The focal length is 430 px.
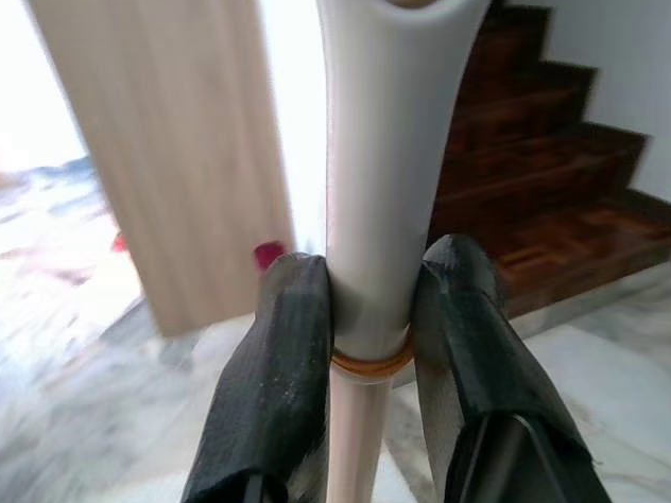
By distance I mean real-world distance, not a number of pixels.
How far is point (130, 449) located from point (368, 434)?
1.000 metres

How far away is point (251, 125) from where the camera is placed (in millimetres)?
1009

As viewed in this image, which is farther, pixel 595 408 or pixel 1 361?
pixel 1 361

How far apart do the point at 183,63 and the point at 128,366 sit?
0.775 m

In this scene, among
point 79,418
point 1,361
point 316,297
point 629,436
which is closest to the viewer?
point 316,297

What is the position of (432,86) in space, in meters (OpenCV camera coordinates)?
(0.015, -0.025, 0.064)

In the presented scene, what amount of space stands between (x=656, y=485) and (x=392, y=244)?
1.024 m

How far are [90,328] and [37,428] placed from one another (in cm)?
35.0

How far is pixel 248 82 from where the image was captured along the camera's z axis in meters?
0.960

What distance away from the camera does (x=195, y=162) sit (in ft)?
3.323

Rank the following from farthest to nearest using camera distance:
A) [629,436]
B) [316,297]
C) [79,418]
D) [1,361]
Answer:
[1,361] → [79,418] → [629,436] → [316,297]

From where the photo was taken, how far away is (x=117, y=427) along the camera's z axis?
3.228 feet

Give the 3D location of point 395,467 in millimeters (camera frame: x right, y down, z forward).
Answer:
(119, 427, 852)

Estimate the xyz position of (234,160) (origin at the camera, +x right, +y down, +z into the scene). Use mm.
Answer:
(-242, -217, 1038)

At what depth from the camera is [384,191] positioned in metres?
0.074

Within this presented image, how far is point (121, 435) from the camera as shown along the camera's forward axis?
964mm

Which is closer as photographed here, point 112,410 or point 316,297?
point 316,297

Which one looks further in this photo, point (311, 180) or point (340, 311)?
point (311, 180)

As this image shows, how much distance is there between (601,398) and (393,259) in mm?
1065

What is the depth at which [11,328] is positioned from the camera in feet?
4.377

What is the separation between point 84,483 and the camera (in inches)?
34.61

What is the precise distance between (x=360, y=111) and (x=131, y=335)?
1355mm

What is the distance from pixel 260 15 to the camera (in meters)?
0.901
